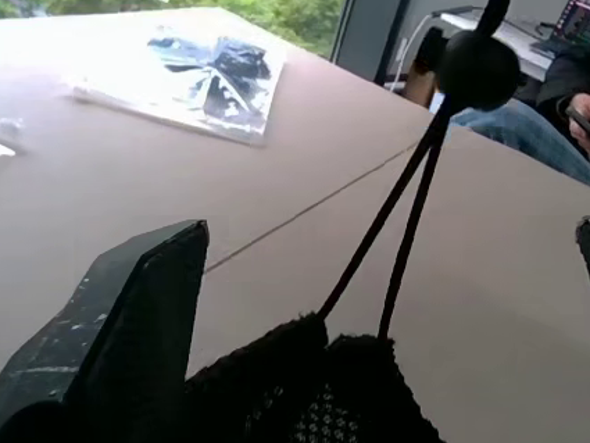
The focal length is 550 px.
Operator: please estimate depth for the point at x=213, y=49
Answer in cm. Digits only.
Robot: 62.0
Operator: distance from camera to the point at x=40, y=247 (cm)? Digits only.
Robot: 31.3
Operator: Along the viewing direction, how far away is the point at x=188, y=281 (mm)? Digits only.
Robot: 97
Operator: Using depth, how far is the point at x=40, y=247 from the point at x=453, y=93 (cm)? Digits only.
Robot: 26.4
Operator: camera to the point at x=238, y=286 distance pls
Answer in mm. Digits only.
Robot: 323
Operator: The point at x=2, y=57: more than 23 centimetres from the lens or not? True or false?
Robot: True.
